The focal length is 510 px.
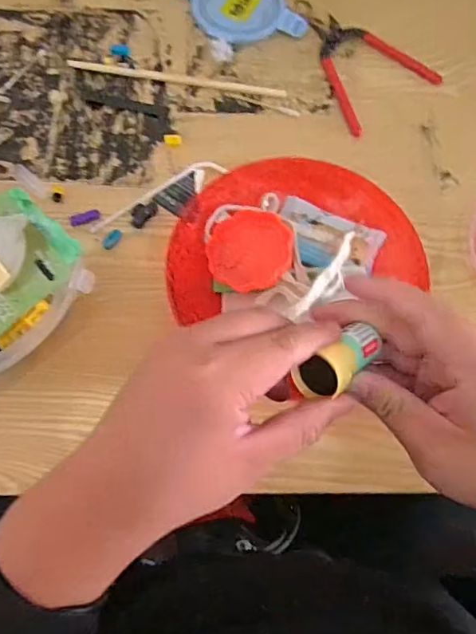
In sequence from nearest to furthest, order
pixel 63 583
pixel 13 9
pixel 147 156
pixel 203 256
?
pixel 63 583, pixel 203 256, pixel 147 156, pixel 13 9

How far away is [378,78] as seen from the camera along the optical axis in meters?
0.532

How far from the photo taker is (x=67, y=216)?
18.37 inches

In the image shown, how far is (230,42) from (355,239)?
0.258 metres

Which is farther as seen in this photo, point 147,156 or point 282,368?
point 147,156

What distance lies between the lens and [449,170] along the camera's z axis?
19.73 inches

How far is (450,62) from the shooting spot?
0.543 metres

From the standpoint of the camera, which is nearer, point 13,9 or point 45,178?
point 45,178

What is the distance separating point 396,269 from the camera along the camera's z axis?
1.438 feet

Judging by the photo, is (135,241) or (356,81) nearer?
(135,241)

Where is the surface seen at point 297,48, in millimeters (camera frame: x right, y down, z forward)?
(63, -285, 542)

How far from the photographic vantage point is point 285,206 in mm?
458

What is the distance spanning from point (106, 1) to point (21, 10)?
91 millimetres

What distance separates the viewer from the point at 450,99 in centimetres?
52.5

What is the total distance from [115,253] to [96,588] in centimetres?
29.0

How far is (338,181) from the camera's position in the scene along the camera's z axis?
1.487ft

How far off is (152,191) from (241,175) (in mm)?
89

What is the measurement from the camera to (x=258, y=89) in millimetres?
522

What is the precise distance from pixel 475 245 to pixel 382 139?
14.2 cm

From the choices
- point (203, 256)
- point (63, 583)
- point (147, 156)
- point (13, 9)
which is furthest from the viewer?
point (13, 9)

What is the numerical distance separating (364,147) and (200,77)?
18.2 cm

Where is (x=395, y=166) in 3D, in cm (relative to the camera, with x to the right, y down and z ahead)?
(15.5, -14.8, 50.4)

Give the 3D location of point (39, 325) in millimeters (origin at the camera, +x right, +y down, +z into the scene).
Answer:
(-151, 7, 387)
